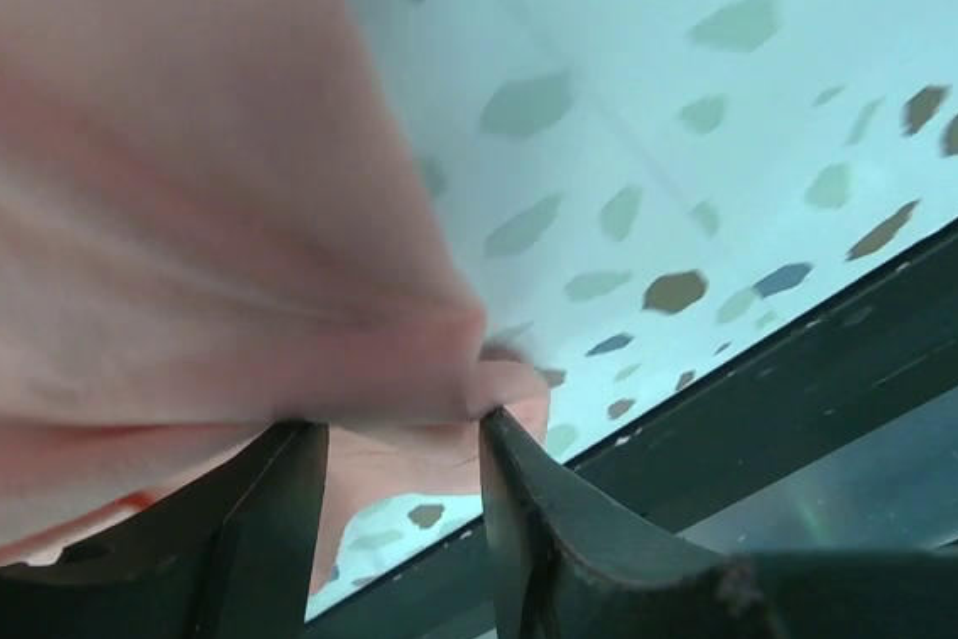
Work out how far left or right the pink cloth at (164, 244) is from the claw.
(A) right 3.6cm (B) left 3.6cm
(B) left 3.6cm
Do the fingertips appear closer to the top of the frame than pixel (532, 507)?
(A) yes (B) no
(A) yes
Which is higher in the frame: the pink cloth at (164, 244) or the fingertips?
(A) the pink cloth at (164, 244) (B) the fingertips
(A) the pink cloth at (164, 244)
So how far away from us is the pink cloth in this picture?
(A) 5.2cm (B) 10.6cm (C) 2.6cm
(B) 10.6cm
